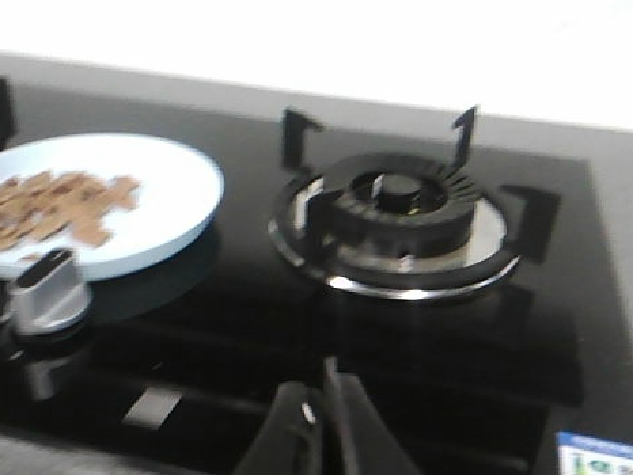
* **closest to lens, point (256, 459) or point (186, 183):** point (256, 459)
* **lens-to-point (579, 346) distance:** 0.381 m
* **farther from viewpoint point (174, 54) vs point (428, 280):** point (174, 54)
* **point (122, 162) camera range:** 0.529 m
* **3D dist point (428, 280) to point (186, 183):** 0.202 m
